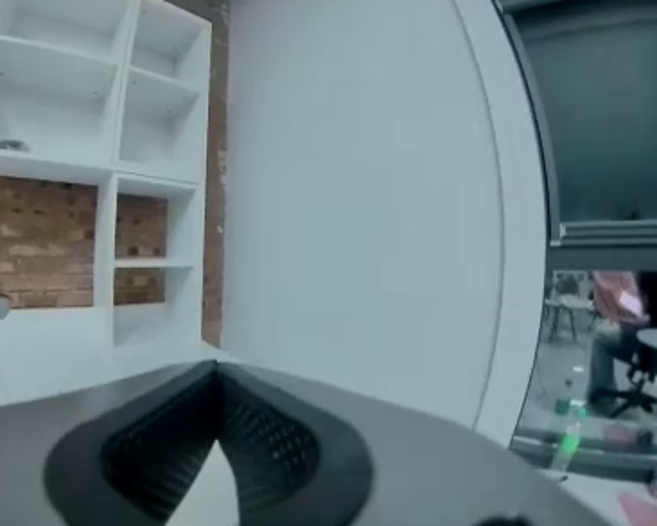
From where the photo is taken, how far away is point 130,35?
1.580ft

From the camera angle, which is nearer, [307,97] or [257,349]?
[307,97]

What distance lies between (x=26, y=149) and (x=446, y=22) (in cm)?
119.7

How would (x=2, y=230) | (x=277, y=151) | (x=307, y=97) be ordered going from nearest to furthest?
(x=2, y=230)
(x=307, y=97)
(x=277, y=151)

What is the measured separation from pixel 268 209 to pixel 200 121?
0.418m

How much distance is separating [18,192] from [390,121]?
46.14 inches

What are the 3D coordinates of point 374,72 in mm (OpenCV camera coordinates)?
(176, -567, 752)

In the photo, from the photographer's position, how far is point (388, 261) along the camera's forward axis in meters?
0.782

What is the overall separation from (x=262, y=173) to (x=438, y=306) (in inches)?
30.26

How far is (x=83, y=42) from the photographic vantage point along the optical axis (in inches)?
19.28

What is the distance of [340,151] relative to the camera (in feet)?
2.752

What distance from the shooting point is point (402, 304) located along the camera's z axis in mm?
764

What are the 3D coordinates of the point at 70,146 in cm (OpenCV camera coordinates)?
(-77.5, -36.6, 53.8)

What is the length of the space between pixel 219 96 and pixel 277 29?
0.417 metres

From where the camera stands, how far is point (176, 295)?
32.00 inches

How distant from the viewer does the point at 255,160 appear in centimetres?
104.2

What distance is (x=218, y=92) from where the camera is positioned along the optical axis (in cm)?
108.5

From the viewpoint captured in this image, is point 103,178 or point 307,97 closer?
point 103,178

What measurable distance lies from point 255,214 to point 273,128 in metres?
0.356

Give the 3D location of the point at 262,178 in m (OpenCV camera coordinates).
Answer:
(-0.247, -0.336, 1.025)

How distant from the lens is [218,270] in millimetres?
1163

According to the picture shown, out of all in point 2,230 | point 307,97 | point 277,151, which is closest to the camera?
point 2,230

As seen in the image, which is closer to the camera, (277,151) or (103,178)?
(103,178)
